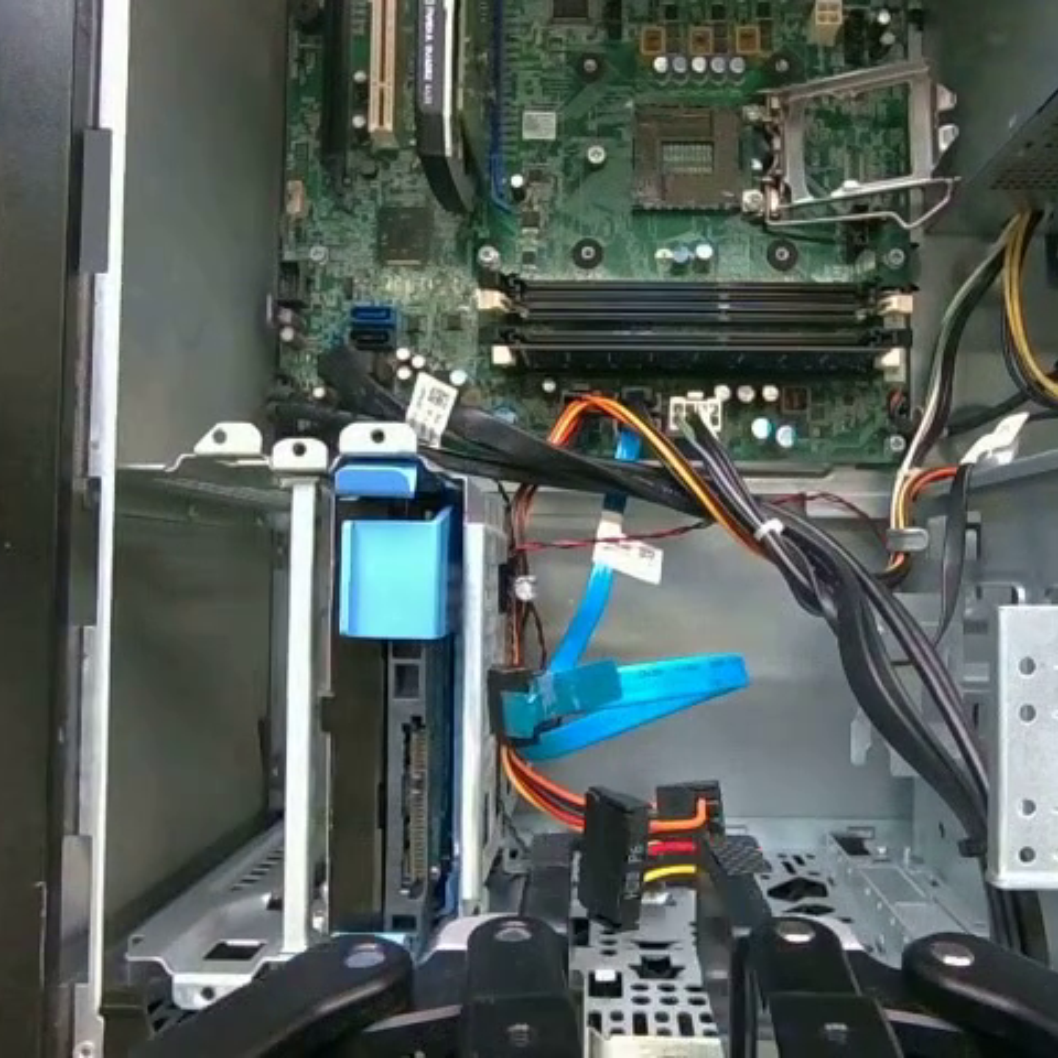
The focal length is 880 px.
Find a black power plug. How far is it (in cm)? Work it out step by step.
Location: (618, 849)
Endpoints: (605, 925), (618, 793)
Apparent size = √((618 − 605)² + (925 − 793)²) = 133 px
True size ≈ 2.5 cm
Depth = focal length × true size / apparent size = 880 × 2.5 / 133 = 16.5 cm
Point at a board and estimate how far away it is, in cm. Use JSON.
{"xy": [697, 199], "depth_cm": 33.6}
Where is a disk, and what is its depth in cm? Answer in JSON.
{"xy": [391, 741], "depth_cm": 19.8}
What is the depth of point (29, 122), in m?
0.182
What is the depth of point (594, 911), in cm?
17.0
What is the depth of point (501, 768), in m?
0.251
